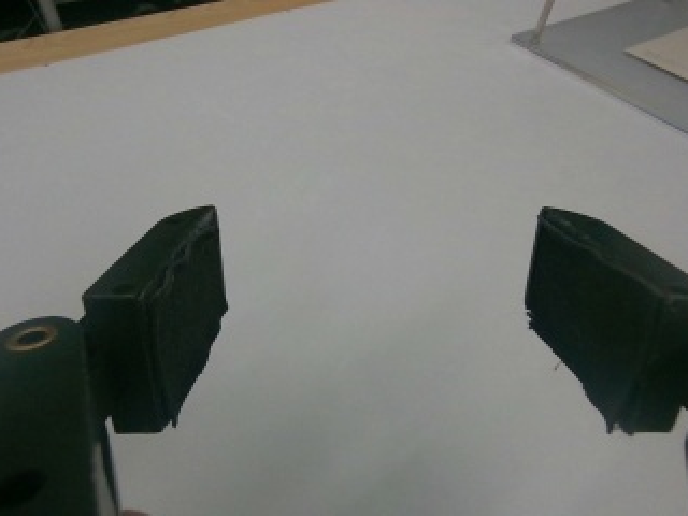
Quick one: the spot at pixel (130,471) or the plate @ (633,82), which is farther out from the camera?
the plate @ (633,82)

Quick one: the spot at pixel (170,327) or the spot at pixel (132,181), which is farther out from the camera?
the spot at pixel (132,181)

Quick one: the spot at pixel (497,97) or the spot at pixel (469,177), which is farther out from the camera?
the spot at pixel (497,97)

What is the distance between the camera and the spot at pixel (115,80)?
~31.5 centimeters

